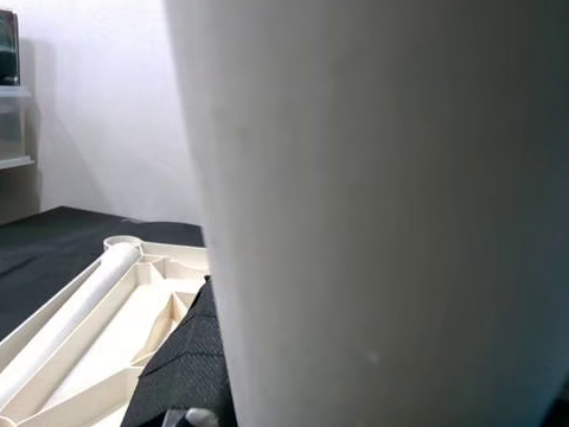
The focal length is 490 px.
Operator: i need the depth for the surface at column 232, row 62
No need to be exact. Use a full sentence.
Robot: The camera is separated from the surface at column 232, row 62 by 5 cm.
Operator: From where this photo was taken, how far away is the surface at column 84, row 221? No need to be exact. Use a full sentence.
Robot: Looking through the camera, the surface at column 84, row 221 is about 90 cm away.
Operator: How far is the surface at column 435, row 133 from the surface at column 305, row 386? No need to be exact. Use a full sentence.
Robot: The real-world distance between the surface at column 435, row 133 and the surface at column 305, row 386 is approximately 4 cm.
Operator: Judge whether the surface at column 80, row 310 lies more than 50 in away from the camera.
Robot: nope
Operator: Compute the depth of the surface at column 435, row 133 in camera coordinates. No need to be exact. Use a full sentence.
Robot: The depth of the surface at column 435, row 133 is 5 cm.
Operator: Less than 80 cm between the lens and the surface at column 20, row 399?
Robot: yep
